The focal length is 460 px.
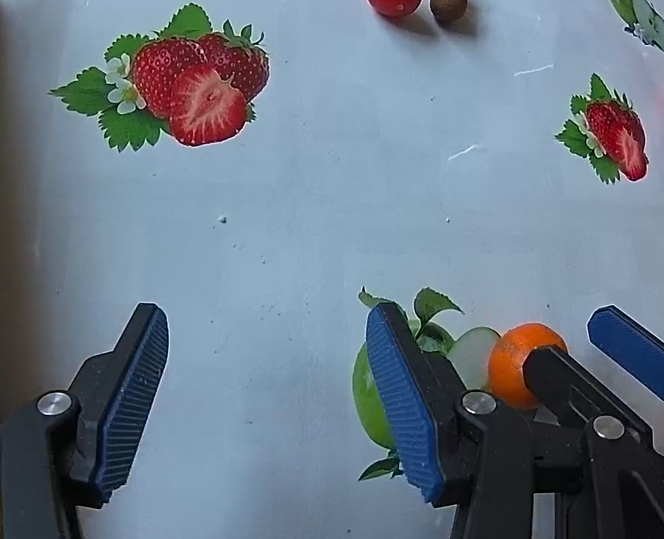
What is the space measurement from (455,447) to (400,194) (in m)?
0.135

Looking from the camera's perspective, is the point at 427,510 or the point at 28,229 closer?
the point at 28,229

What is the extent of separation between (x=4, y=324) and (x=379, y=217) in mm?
156

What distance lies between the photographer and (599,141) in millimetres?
241

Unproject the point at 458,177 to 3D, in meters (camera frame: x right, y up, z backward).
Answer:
(0.059, 0.041, -0.207)

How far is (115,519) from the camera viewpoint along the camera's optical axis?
140 mm

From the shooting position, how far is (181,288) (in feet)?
0.539

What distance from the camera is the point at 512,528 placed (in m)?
0.057

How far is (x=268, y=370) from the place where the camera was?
6.58 inches

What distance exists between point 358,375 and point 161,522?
0.093 m

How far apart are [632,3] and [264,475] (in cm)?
44.1

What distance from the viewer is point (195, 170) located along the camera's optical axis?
6.83 inches

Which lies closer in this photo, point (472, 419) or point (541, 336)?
point (472, 419)

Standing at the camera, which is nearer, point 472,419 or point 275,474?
point 472,419

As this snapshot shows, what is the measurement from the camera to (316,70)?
19.7 cm

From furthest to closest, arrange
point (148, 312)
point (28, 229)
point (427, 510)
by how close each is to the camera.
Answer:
point (427, 510) > point (28, 229) > point (148, 312)

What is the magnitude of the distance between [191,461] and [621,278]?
0.759 feet

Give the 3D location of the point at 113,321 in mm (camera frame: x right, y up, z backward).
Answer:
(-78, -21, -155)

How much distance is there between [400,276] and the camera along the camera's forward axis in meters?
0.189

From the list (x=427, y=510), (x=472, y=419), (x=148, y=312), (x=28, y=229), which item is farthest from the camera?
(x=427, y=510)

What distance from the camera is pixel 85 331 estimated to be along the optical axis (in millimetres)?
151

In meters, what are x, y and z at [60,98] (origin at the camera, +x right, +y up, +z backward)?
(-0.113, 0.069, -0.159)

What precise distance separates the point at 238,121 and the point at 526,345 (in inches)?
5.89
